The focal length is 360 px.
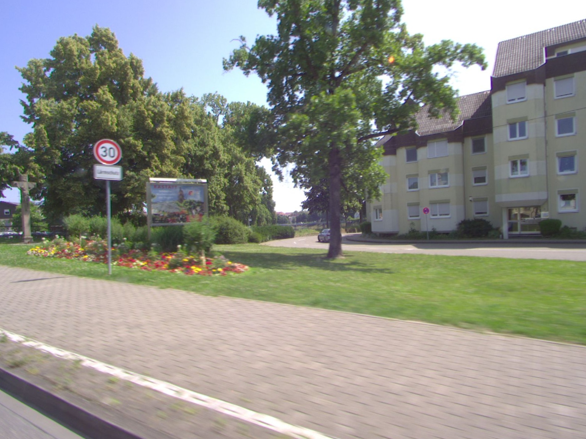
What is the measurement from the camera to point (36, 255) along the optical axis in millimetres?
13853

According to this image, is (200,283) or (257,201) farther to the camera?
(257,201)

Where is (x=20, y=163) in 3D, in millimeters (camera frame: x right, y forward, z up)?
(-17171, 23727, 3405)

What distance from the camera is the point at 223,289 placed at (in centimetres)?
699

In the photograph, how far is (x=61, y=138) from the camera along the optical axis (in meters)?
25.1

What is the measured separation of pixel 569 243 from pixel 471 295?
21472 millimetres

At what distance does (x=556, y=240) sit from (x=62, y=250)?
29.5 m

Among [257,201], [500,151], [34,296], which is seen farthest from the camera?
[257,201]

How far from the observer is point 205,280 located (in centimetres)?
822

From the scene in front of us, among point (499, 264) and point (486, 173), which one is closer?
point (499, 264)

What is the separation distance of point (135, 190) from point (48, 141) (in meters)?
5.86

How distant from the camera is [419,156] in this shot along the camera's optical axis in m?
34.3

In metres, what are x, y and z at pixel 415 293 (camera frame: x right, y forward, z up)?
(2.53, 7.43, -1.47)

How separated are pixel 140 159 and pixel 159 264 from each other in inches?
768

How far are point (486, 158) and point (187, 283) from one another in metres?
31.6

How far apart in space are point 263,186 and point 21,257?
3963 cm

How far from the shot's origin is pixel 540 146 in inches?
1031

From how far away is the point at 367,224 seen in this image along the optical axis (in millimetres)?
43016

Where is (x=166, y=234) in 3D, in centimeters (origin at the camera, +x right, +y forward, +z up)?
(-530, 1547, -63)

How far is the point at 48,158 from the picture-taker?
24522mm

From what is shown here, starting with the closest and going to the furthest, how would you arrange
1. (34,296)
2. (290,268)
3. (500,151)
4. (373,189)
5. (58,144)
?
1. (34,296)
2. (290,268)
3. (373,189)
4. (58,144)
5. (500,151)

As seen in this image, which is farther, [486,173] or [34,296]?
[486,173]

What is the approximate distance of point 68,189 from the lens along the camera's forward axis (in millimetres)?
25203
